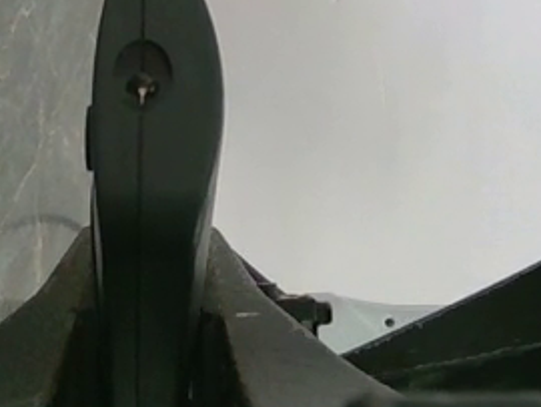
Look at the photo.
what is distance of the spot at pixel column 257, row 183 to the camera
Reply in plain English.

Around 78.9 centimeters.

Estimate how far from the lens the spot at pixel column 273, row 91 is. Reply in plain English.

I'd say 74.3 centimeters.

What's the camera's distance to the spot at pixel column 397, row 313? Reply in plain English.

Maybe 48.3 centimeters.

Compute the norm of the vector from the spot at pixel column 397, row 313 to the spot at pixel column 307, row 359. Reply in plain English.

My estimate is 40.1 centimeters.

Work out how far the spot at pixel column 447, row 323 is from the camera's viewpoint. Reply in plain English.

Approximately 18.2 centimeters.

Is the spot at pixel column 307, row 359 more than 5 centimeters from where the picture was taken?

Yes

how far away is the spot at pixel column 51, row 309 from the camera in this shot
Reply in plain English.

About 10.3 centimeters from the camera.

